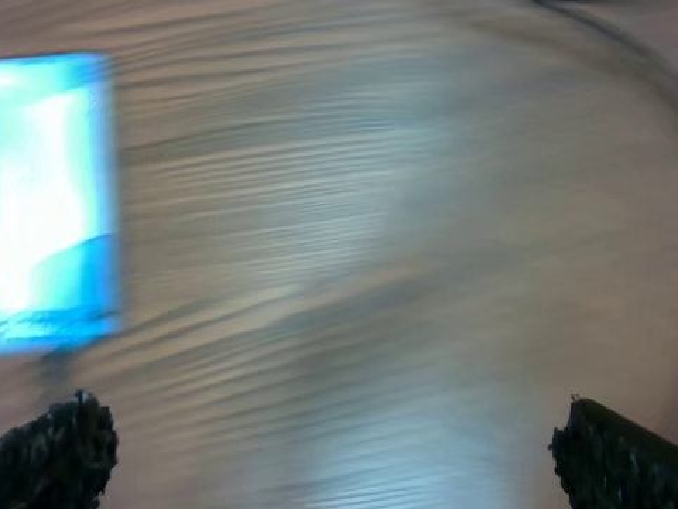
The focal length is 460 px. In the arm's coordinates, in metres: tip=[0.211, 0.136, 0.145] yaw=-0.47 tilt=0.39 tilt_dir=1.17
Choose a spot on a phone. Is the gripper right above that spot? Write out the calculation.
Phone: pixel (24, 113)
Going straight down, the gripper lands at: (354, 305)
Gap right in the picture ≈ -0.185 m
Gap up in the picture ≈ 0.106 m
Picture right, in the arm's axes = (cos(yaw), sin(yaw)) = (cos(-0.47), sin(-0.47)) = (0.892, -0.453)
Picture up, in the arm's axes = (-sin(yaw), cos(yaw)) = (0.453, 0.892)
Move = gap right × picture right + gap up × picture up = -0.185 × (0.892, -0.453) + 0.106 × (0.453, 0.892) = (-0.117, 0.178) m
Target = tip + move = (0.211, 0.136) + (-0.117, 0.178) = (0.094, 0.314) m
Distance to move = √((-0.117)² + 0.178²) = 0.213 m
Lined up (within 0.02 m)? 0.213 ≥ 0.02, so no
